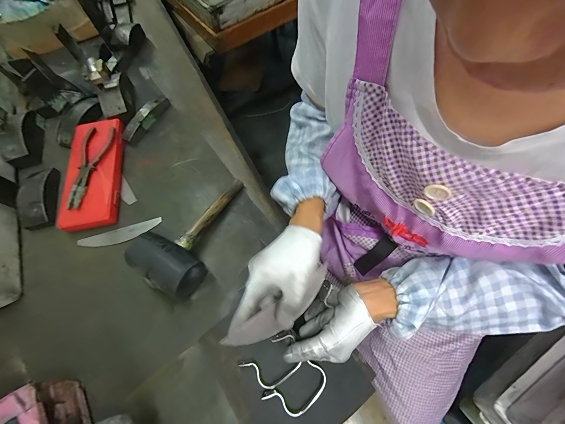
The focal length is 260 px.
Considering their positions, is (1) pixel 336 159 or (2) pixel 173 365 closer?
(1) pixel 336 159

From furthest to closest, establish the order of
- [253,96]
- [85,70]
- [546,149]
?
[253,96], [85,70], [546,149]

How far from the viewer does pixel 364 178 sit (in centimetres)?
29.5

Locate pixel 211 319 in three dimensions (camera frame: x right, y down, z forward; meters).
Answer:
(-0.114, 0.174, 0.423)

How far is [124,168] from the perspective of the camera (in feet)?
1.827

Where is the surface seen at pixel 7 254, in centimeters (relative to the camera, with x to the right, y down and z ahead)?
(-48.8, 7.6, 46.5)

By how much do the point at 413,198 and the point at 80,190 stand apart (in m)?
0.563

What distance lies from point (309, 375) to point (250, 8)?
4.100 feet

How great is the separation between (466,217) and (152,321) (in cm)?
48.2

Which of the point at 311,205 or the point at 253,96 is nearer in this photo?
the point at 311,205

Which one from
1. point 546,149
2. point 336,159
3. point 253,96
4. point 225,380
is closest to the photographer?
point 546,149

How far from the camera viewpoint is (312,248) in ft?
0.956

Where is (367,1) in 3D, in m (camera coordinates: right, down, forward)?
(0.064, -0.158, 0.197)

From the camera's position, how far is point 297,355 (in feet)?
0.977

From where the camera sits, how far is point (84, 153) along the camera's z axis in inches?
22.01

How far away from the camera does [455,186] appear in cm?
20.3

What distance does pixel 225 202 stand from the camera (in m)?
0.491

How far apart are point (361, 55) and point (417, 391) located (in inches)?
20.84

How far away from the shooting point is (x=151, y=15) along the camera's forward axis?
0.845 m

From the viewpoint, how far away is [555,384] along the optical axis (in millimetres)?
423

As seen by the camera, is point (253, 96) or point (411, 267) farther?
point (253, 96)

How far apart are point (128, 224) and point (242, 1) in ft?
3.224

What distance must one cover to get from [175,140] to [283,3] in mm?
918
